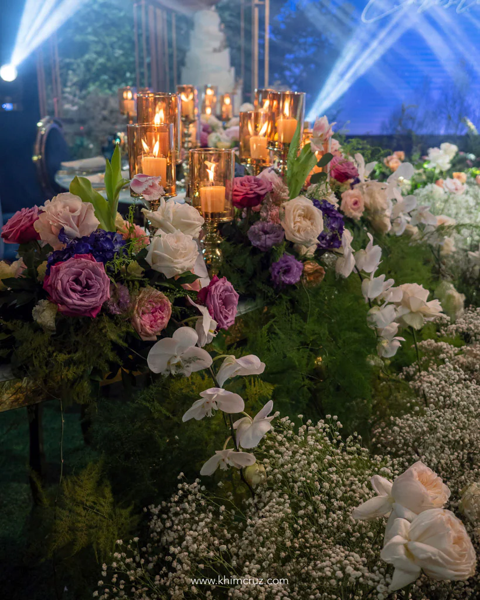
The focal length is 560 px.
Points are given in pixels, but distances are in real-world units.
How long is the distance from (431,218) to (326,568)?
140cm

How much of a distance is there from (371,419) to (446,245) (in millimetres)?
918

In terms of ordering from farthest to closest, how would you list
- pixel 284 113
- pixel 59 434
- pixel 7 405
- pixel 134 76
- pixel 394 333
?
pixel 134 76
pixel 59 434
pixel 284 113
pixel 394 333
pixel 7 405

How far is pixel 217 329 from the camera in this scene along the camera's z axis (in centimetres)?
109

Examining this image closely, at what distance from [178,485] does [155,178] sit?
559 mm

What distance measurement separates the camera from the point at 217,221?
1324mm

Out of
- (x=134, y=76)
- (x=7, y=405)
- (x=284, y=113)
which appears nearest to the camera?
(x=7, y=405)

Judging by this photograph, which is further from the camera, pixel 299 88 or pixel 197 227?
pixel 299 88

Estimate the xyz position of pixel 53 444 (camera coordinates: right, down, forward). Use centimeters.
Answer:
(-76, 59, 229)

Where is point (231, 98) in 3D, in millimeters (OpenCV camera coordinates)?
(-68, -1661, 4617)

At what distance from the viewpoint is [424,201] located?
2.63 meters

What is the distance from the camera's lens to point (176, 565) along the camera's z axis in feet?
2.72

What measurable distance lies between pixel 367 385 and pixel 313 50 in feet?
20.1

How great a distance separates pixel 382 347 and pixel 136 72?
5.91 m

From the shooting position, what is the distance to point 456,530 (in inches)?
27.1

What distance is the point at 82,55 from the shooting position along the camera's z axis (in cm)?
601

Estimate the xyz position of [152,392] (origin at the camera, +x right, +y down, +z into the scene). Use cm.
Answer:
(-17, 17, 106)

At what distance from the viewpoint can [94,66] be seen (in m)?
6.07

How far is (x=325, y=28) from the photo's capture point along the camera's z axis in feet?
21.0

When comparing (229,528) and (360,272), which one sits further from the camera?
(360,272)

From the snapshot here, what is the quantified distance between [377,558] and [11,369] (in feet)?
2.26

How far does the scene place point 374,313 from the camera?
4.23 ft
